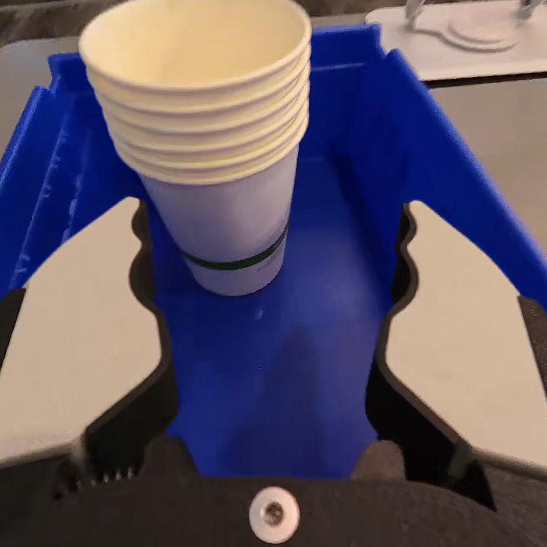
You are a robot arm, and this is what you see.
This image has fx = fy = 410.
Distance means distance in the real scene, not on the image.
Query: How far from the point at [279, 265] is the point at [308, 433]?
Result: ~0.10 meters
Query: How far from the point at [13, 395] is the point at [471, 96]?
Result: ~0.42 meters
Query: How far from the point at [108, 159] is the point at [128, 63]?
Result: ~0.14 meters
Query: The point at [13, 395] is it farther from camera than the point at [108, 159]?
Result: no
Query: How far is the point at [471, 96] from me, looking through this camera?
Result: ~0.37 meters
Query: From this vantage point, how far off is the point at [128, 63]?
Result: ~0.16 meters
